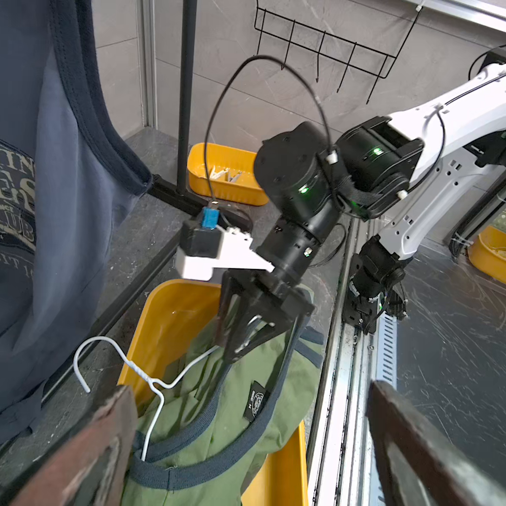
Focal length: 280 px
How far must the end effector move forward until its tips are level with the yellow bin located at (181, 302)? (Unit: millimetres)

About 347 mm.

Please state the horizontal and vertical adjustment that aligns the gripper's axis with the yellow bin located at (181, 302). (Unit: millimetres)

Left 123 mm, down 234 mm.

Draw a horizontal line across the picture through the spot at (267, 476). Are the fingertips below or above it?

Above.

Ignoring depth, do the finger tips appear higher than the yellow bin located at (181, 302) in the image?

No.

